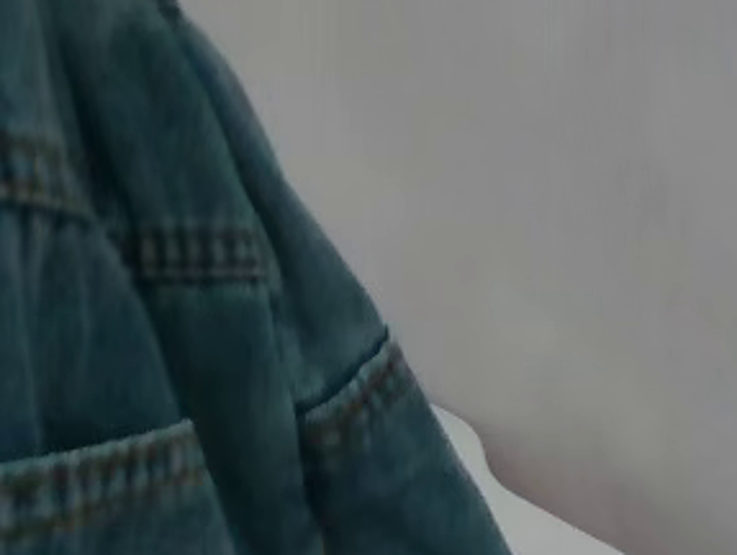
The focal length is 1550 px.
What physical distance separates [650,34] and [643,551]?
0.171 metres

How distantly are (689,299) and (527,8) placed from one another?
104mm

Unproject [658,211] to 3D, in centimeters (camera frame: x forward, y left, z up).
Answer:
(46.0, -8.6, 2.0)

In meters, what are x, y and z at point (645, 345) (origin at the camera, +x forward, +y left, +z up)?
(0.479, -0.086, -0.021)

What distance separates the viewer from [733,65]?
42.3cm

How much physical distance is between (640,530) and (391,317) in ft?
0.444

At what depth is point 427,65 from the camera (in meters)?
0.530

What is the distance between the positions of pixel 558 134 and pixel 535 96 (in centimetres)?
1.4

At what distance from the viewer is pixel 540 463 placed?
1.763ft

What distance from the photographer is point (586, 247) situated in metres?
0.490

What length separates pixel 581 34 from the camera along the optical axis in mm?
468

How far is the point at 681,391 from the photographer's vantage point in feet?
1.547

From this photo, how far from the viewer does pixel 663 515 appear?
492 mm

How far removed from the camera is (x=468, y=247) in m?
0.538

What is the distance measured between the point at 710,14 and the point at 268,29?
8.59 inches

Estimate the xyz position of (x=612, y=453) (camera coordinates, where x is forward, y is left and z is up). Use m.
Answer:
(0.504, -0.080, -0.058)

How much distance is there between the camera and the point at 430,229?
0.552 metres
